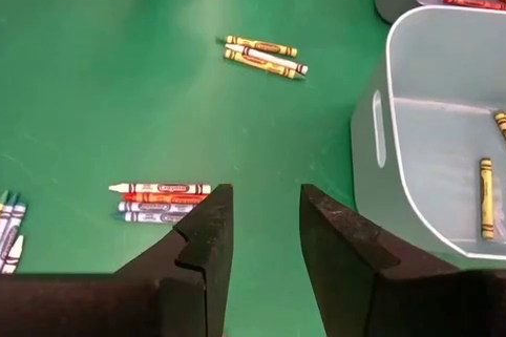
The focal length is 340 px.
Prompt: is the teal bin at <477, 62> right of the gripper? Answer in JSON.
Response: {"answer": true}

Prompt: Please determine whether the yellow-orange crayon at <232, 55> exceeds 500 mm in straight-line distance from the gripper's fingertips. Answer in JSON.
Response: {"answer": false}

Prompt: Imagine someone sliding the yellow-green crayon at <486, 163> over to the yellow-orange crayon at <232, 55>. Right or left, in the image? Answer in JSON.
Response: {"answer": "left"}

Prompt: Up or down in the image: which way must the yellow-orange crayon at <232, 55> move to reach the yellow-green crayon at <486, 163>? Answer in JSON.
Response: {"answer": "down"}

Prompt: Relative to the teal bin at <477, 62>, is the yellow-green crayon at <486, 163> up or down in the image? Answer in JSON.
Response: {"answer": "down"}

